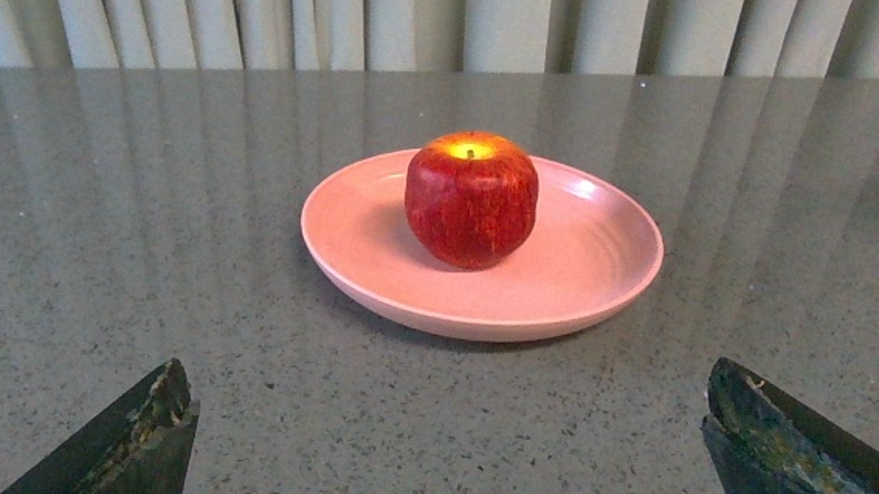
[request] Give me the width of the apple at <472, 200>, please. Round it. Use a full sentence.
[reply] In reality, the apple at <472, 200> is 3 inches wide.
